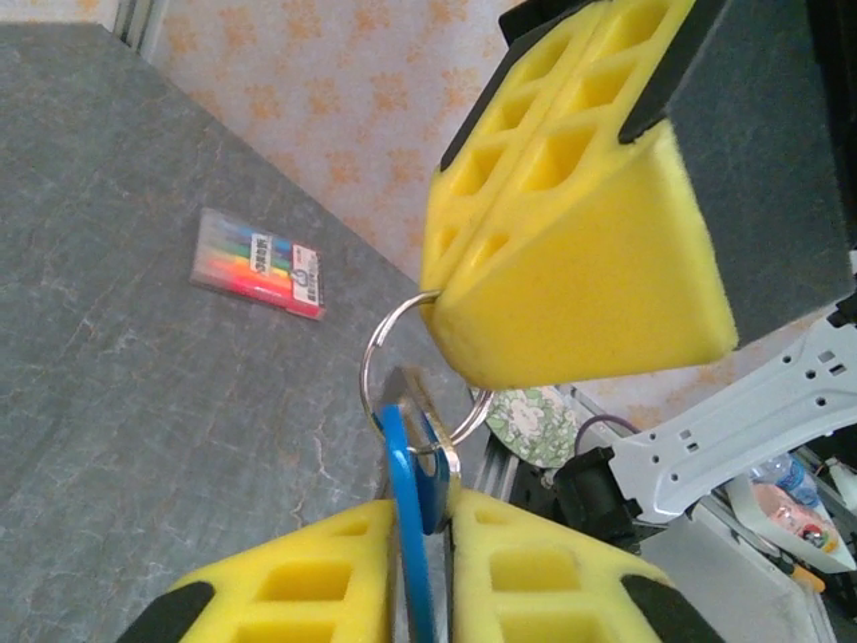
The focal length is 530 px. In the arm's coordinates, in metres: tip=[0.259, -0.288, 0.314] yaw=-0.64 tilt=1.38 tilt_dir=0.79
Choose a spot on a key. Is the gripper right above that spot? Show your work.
Key: at (449, 462)
Where the gripper would land: (428, 517)
Offset right in the picture ~ -0.010 m (measured in the arm's xy plane; from this camera angle, the point appears right of the landing spot)
Offset up in the picture ~ -0.002 m
Picture right, in the arm's axes = (cos(yaw), sin(yaw)) = (cos(-0.64), sin(-0.64)) = (0.802, -0.597)
Picture up, in the arm's axes = (-sin(yaw), cos(yaw)) = (0.597, 0.802)
Move = offset right * picture right + offset up * picture up = -0.010 * (0.802, -0.597) + (-0.002) * (0.597, 0.802) = (-0.009, 0.004) m
Target = tip + move = (0.259, -0.288) + (-0.009, 0.004) = (0.250, -0.284) m
Length of the move = sqrt((-0.009)**2 + 0.004**2) = 0.010 m
Lined up (within 0.02 m)? 0.010 < 0.02, so yes
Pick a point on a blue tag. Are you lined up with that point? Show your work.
Blue tag: at (407, 536)
Where the gripper would land: (428, 517)
Offset right in the picture ~ -0.014 m
Offset up in the picture ~ -0.014 m
Picture right, in the arm's axes = (cos(yaw), sin(yaw)) = (cos(-0.64), sin(-0.64)) = (0.802, -0.597)
Picture up, in the arm's axes = (-sin(yaw), cos(yaw)) = (0.597, 0.802)
Move = offset right * picture right + offset up * picture up = -0.014 * (0.802, -0.597) + (-0.014) * (0.597, 0.802) = (-0.020, -0.003) m
Target = tip + move = (0.259, -0.288) + (-0.020, -0.003) = (0.239, -0.291) m
Length of the move = sqrt((-0.020)**2 + (-0.003)**2) = 0.02022 m
Lined up (within 0.02 m)? 0.02022 >= 0.02, so no
